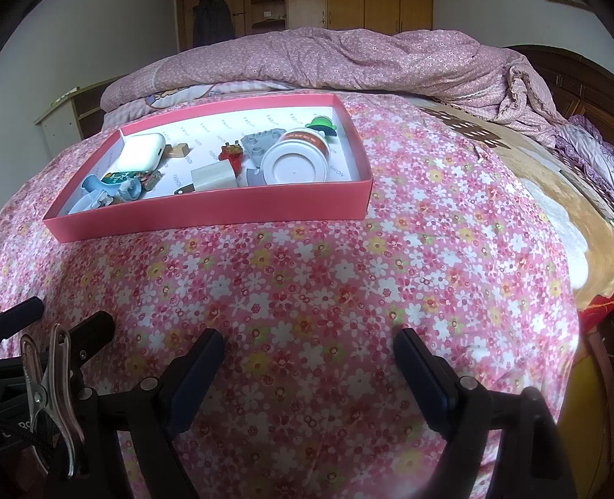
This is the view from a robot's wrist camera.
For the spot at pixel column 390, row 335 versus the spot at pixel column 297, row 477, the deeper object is the spot at pixel column 390, row 335.
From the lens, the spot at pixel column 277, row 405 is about 10cm away.
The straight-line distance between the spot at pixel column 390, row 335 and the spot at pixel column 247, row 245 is 10cm.
